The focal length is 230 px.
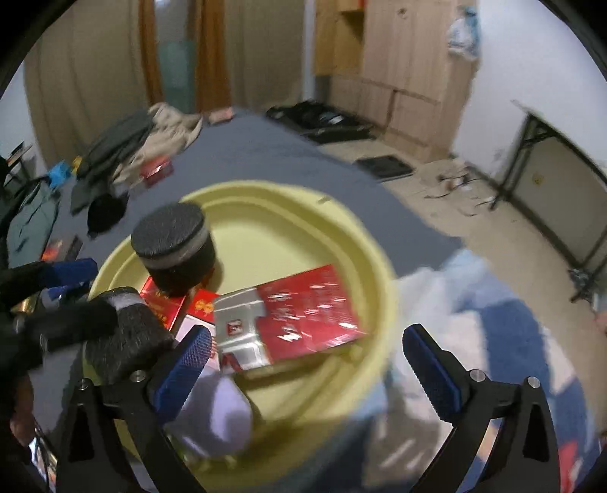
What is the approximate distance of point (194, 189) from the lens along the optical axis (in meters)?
0.306

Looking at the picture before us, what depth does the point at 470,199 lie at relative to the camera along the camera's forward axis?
1.090m

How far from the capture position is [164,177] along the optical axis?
32.6cm

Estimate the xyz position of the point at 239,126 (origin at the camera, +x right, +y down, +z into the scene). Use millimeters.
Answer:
(-144, -305, 443)

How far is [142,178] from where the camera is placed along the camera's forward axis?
29.9cm

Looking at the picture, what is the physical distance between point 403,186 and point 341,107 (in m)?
1.028

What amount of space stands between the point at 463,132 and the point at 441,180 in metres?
0.538

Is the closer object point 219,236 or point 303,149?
point 219,236

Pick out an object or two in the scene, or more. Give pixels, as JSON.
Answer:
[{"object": "yellow basin", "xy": [372, 265]}, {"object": "upright black foam cylinder", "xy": [173, 246]}]

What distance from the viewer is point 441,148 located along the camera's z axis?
1.256 meters

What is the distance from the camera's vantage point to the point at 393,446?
0.397ft

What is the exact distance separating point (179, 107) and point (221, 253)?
5.567 feet

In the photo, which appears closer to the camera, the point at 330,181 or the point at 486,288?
the point at 486,288

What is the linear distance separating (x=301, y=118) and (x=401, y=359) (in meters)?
1.551

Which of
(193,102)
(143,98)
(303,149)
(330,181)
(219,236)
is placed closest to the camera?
(219,236)

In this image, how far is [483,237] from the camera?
0.904 meters

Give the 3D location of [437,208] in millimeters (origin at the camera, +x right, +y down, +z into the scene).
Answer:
(650, -276, 1006)

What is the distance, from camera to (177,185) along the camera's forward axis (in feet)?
1.025
